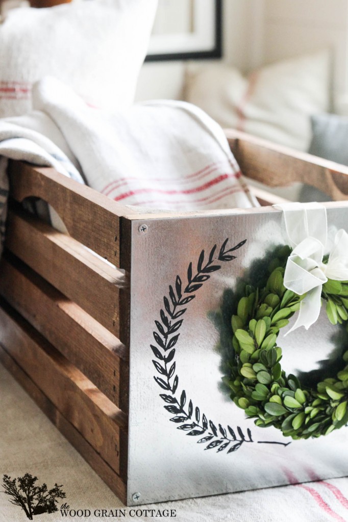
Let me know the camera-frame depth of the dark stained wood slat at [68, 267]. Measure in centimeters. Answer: ~116.9 cm
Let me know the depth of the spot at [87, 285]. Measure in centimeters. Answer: ~112.3 cm
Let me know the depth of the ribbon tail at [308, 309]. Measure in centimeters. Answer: ~107.1 cm
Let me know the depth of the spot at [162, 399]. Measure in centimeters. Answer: ~107.2 cm
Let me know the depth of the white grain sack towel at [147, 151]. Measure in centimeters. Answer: ~138.0 cm
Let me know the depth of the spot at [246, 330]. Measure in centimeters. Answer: ~107.5 cm
